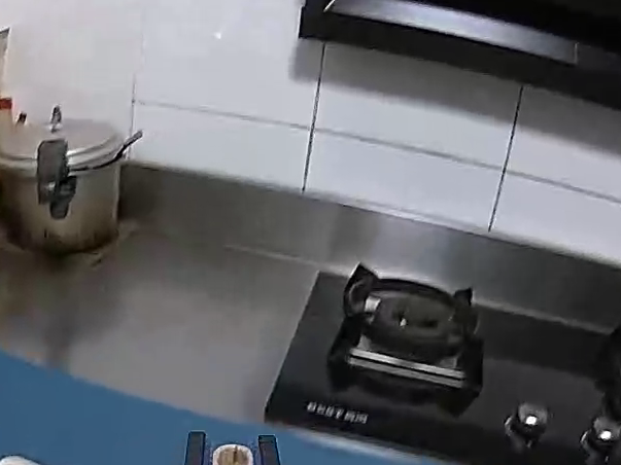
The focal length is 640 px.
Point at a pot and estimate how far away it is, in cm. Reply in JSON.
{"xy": [61, 168], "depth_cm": 87.1}
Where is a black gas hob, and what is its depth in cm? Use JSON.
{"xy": [405, 363], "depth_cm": 79.7}
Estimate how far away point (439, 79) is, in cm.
93.2
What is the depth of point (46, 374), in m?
0.674
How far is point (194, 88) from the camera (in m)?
1.058
